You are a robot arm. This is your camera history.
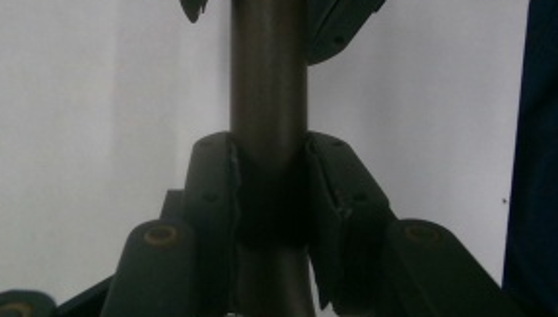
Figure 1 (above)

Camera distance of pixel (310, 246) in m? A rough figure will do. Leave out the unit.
0.09
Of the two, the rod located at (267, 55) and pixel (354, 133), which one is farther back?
pixel (354, 133)
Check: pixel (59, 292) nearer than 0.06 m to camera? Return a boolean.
False
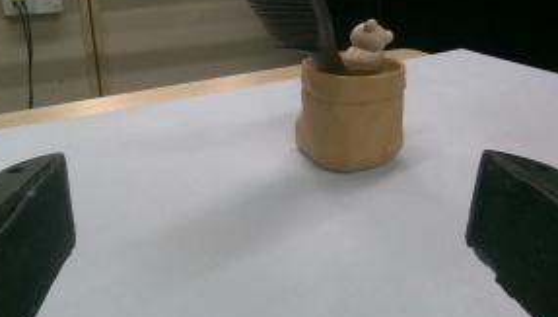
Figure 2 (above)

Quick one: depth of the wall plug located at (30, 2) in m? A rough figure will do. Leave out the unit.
1.18
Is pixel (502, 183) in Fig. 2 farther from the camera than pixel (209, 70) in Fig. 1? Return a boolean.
False
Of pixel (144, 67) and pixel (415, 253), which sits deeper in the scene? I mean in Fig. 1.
pixel (144, 67)
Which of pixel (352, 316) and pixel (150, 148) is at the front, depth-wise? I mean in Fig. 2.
pixel (352, 316)
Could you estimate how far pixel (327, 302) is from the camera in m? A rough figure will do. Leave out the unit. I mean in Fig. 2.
0.22
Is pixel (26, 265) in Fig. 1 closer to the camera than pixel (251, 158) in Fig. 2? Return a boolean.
True
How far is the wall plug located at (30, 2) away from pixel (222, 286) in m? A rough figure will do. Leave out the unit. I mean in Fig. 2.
1.31
